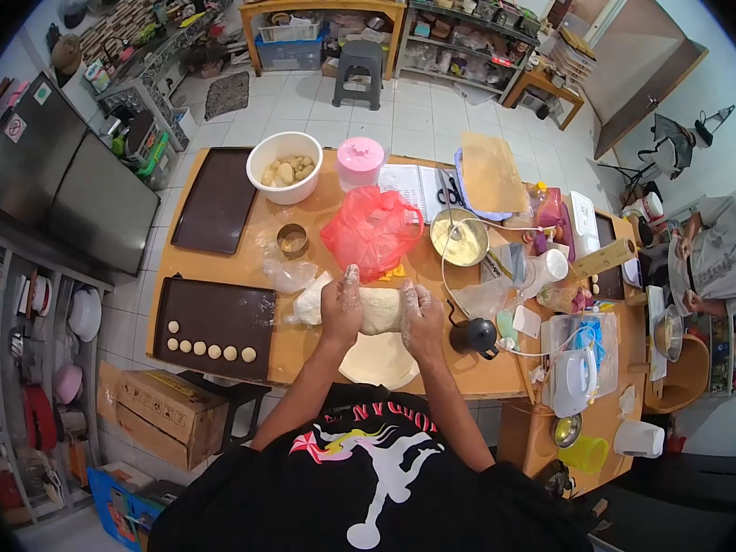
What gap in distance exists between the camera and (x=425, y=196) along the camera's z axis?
82.1 cm

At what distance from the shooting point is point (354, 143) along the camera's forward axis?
67.6cm

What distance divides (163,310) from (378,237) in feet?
2.138

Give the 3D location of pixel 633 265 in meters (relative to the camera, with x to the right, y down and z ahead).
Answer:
(1.179, -0.063, 0.836)

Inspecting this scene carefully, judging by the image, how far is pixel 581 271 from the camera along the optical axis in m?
0.710

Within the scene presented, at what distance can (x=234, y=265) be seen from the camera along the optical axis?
73.0cm

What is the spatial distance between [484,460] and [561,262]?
59.1cm

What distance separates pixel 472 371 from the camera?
0.694 m

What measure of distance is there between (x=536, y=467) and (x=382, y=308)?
0.805m

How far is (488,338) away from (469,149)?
1.953 feet

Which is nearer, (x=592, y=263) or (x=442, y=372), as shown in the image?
(x=442, y=372)

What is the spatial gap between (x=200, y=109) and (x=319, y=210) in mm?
1925

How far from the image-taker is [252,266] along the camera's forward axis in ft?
2.382

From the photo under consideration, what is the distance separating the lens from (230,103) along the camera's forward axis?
1744mm

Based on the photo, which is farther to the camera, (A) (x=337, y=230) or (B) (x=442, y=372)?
(A) (x=337, y=230)

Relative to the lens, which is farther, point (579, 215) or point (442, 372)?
point (579, 215)

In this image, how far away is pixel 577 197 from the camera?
0.796 metres

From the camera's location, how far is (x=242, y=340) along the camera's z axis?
0.670 meters

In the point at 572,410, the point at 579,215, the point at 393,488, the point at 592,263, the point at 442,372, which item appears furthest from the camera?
the point at 579,215

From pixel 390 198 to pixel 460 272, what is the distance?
285 mm

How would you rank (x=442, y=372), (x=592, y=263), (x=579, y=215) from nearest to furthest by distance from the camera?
(x=442, y=372) < (x=592, y=263) < (x=579, y=215)

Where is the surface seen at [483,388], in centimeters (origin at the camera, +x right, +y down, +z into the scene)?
(31.7, 30.8, 68.7)

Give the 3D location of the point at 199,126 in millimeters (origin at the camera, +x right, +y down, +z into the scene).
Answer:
(-1301, -1168, 1680)
